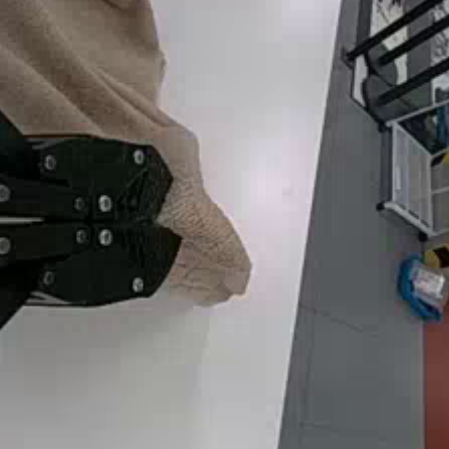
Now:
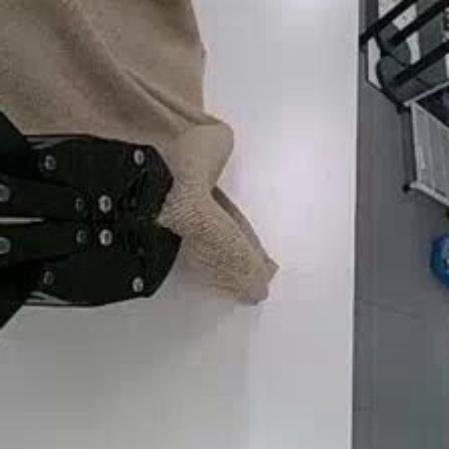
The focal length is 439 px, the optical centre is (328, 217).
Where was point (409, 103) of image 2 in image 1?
[391, 123]
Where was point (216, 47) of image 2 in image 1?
[180, 58]
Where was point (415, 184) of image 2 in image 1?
[389, 204]
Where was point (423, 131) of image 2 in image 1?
[402, 152]
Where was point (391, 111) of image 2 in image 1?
[372, 130]
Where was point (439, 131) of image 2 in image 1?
[418, 154]
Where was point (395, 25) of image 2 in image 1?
[385, 45]
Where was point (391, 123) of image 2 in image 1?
[371, 141]
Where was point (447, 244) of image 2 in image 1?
[416, 266]
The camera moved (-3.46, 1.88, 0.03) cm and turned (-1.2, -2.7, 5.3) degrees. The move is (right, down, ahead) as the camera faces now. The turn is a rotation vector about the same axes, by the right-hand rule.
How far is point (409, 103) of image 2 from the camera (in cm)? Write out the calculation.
Match in image 1: (391, 123)
Lens distortion: small
Corrected for the turn = (391, 123) rotated by (1.2, 2.7, -5.3) degrees = (403, 106)
Shift in x = 403 - 409 = -6 px, too small to triangulate
Depth by eye ≈ 244.7 cm
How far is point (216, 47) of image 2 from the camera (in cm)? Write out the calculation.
Match in image 1: (180, 58)
Lens distortion: small
Corrected for the turn = (180, 58) rotated by (1.2, 2.7, -5.3) degrees = (187, 63)
Shift in x = 187 - 216 = -29 px
Pixels from centre = 187 - 328 = -141 px
Depth = (focal length · move right - pixels from centre · move ahead) / shift = (439 · (-3.46) - (-141) · 0.03) / (-29) = (-1518.94 - (-4.23)) / (-29) = -1514.71 / (-29) = 52.2 cm
